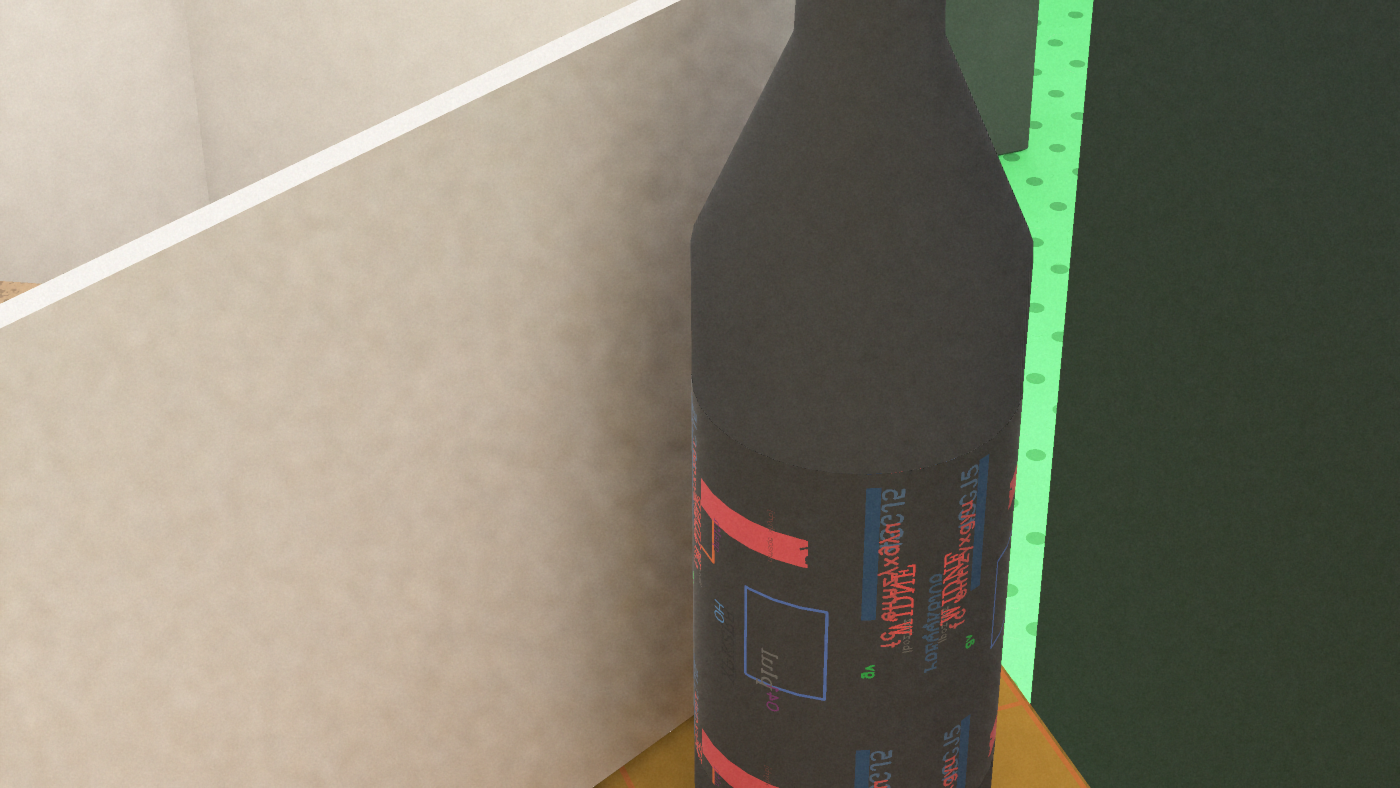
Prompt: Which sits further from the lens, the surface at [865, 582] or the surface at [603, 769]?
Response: Ranking the surface at [603, 769] and the surface at [865, 582] by depth, the farther comes out as the surface at [603, 769].

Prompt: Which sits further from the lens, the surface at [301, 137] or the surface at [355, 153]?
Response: Ranking the surface at [355, 153] and the surface at [301, 137] by depth, the farther comes out as the surface at [301, 137].

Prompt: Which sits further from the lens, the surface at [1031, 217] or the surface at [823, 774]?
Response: Ranking the surface at [823, 774] and the surface at [1031, 217] by depth, the farther comes out as the surface at [1031, 217].

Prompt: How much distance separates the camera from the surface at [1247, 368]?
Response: The z-distance from the camera to the surface at [1247, 368] is 1.146 meters.

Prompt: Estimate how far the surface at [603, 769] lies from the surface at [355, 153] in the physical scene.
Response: distance from the surface at [355, 153] to the surface at [603, 769] is roughly 0.226 meters

